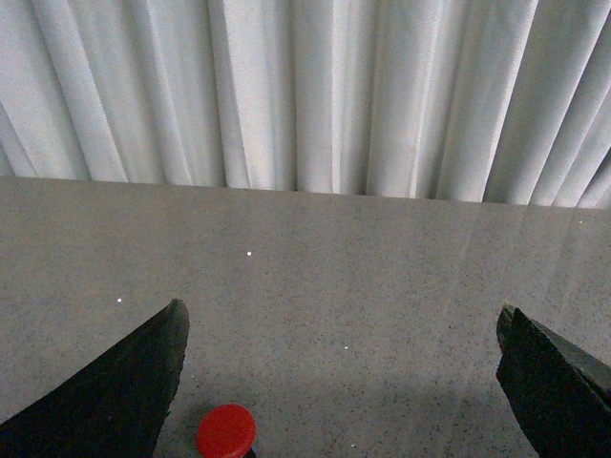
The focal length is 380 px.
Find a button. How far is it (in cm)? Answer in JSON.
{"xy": [226, 431], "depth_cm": 25.0}
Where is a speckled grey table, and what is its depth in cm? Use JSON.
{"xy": [382, 267], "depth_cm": 52.6}
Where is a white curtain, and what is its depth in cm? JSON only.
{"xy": [315, 95], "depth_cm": 61.0}
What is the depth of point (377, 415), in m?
0.335
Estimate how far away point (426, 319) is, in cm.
44.1
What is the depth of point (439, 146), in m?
0.676
